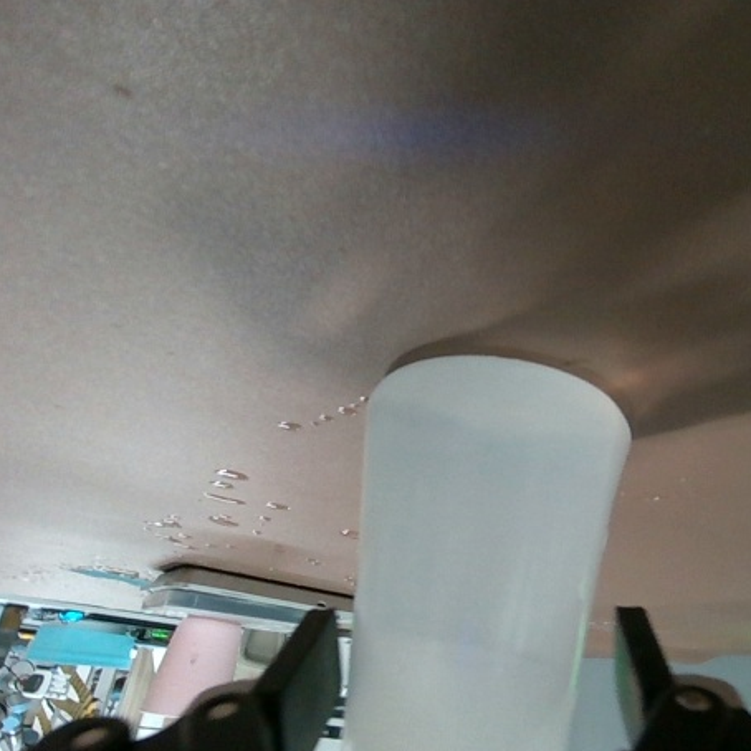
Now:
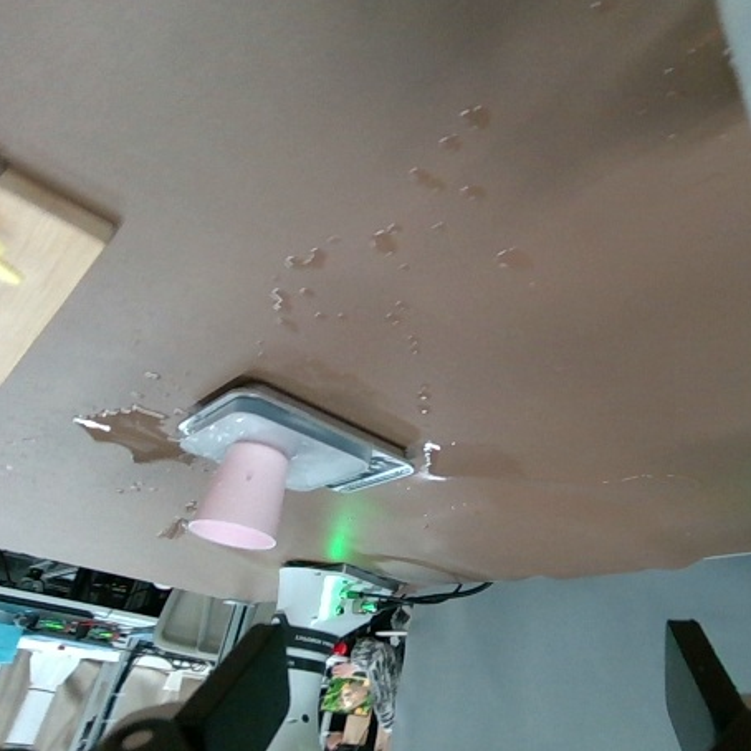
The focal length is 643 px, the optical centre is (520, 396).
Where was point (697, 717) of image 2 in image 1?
on the gripper
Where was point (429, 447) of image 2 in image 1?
hidden
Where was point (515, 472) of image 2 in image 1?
hidden
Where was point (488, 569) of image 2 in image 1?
hidden
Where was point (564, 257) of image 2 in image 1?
hidden
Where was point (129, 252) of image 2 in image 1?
[7, 511]
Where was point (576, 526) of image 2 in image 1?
hidden
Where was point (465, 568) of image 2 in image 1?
hidden
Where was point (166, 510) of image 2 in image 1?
hidden
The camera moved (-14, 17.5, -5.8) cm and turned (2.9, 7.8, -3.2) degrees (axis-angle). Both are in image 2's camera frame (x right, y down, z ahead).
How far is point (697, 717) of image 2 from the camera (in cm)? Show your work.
Match in image 1: it moves with the camera, so can't triangulate
Depth ≈ 12.0 cm
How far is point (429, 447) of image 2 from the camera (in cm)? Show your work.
Match in image 1: hidden, so can't triangulate
Depth ≈ 67.7 cm
